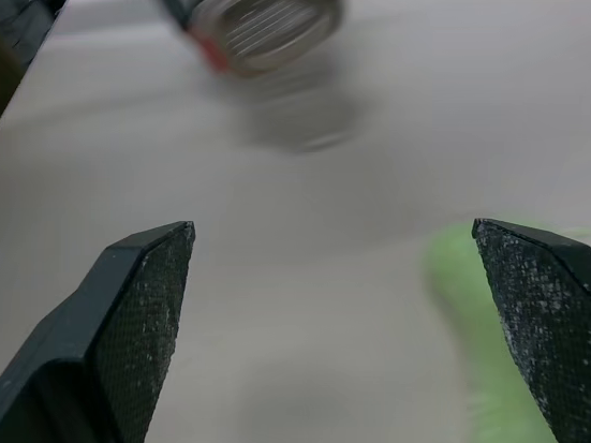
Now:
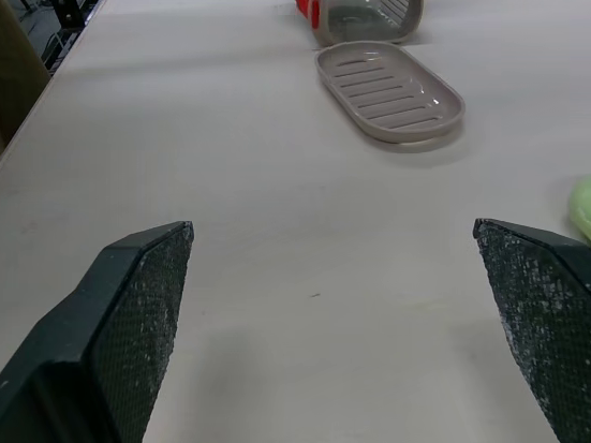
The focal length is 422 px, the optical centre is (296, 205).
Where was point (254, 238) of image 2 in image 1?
hidden
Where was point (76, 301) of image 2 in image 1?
on the gripper
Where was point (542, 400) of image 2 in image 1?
on the gripper
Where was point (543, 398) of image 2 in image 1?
on the gripper
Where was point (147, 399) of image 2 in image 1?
on the gripper
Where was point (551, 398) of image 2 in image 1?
on the gripper
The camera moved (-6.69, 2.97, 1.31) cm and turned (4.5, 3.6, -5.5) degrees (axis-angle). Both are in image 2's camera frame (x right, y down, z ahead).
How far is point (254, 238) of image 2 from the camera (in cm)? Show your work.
Match in image 1: hidden, so can't triangulate
Depth by eye ≈ 17.2 cm
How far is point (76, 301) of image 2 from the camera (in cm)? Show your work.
Match in image 1: it moves with the camera, so can't triangulate
Depth by eye ≈ 6.4 cm
